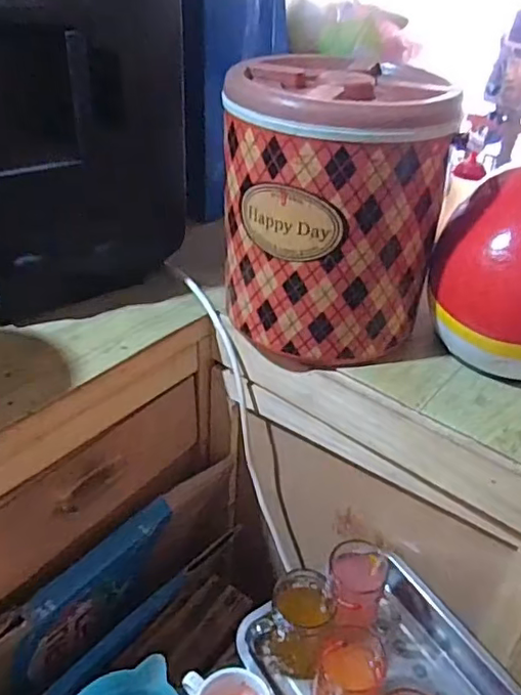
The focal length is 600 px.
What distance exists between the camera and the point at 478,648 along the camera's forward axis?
2.406ft

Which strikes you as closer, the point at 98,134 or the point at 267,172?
the point at 267,172

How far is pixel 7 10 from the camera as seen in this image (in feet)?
2.069

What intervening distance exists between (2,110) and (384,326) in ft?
1.668

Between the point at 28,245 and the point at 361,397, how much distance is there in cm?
46.1

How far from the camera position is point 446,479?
0.689 meters

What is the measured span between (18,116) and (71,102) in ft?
0.199

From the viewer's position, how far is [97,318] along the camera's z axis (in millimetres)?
833

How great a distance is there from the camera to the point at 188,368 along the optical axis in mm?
865

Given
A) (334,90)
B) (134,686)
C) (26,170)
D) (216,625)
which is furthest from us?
(216,625)

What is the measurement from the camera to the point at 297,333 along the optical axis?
733 millimetres

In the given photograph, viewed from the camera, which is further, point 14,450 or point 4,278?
point 4,278

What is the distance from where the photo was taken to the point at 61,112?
2.282ft

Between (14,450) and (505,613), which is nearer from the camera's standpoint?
(14,450)

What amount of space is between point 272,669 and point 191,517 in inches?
12.45

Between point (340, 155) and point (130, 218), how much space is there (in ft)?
1.012

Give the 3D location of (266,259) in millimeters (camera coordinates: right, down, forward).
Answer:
(7, -104, 703)

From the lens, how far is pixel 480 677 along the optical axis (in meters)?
0.738

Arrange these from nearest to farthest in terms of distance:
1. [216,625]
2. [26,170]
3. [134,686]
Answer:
[134,686]
[26,170]
[216,625]

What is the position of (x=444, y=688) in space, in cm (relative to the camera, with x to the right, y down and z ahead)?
(22.3, 41.3, 72.1)

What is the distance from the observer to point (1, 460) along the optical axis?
2.164ft

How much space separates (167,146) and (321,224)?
0.892 feet

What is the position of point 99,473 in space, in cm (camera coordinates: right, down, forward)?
(-20.7, 16.2, 77.3)
